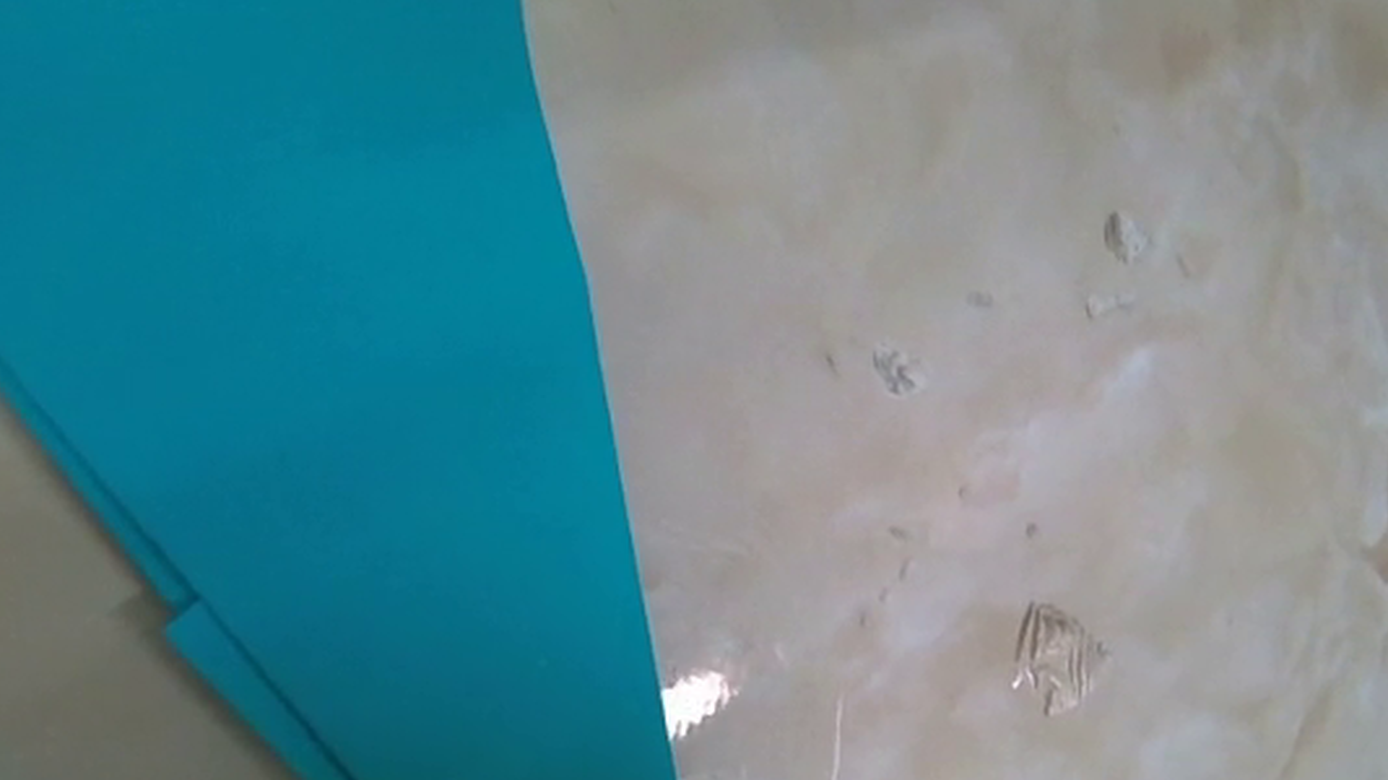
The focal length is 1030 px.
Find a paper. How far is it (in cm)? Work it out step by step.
Pixel: (258, 300)
Opposite edges: (45, 446), (597, 345)
Apparent size = √((597 − 45)² + (446 − 345)²) = 561 px
Actual size ≈ 4.1 cm
Distance = focal length × actual size / apparent size = 1030 × 4.1 / 561 = 7.5 cm
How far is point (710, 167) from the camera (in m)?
0.097
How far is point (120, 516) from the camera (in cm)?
6.9
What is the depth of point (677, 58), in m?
0.095
